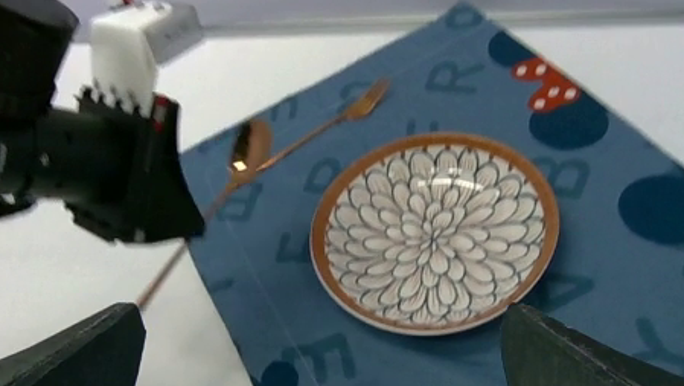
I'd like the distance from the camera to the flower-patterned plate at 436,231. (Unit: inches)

20.9 inches

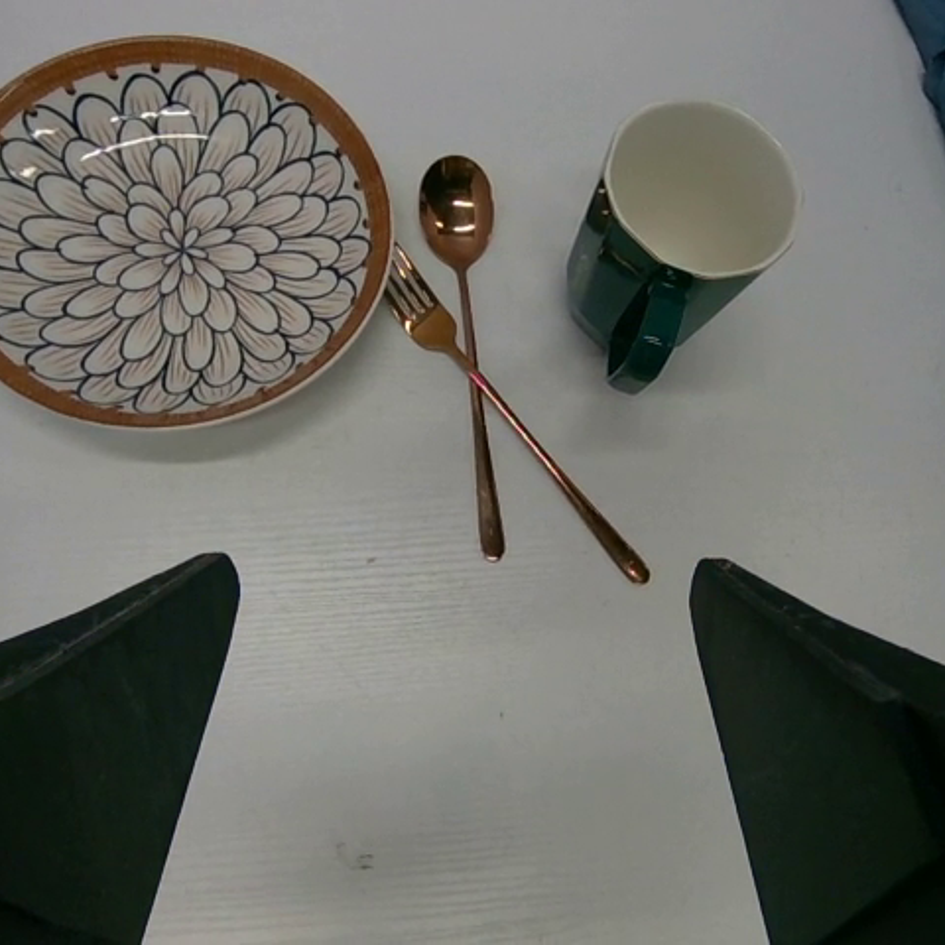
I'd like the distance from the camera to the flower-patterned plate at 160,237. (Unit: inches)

15.1 inches

